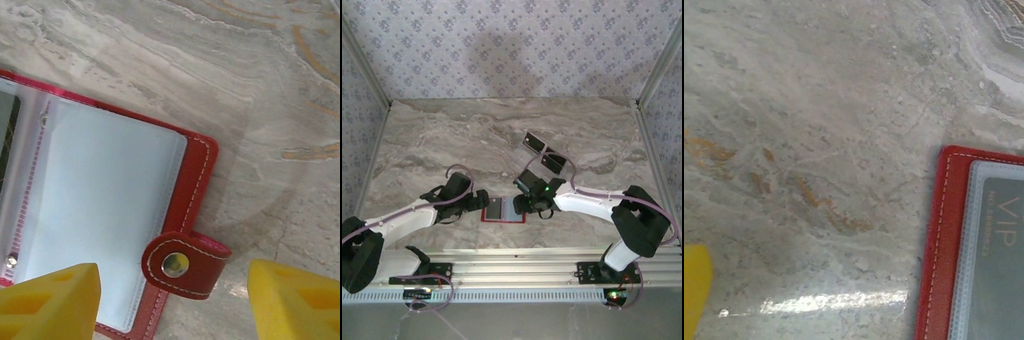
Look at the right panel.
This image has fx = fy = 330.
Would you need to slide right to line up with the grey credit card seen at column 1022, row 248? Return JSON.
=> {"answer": true}
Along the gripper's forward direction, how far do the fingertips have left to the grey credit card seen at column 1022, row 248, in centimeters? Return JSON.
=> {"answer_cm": 4.0}
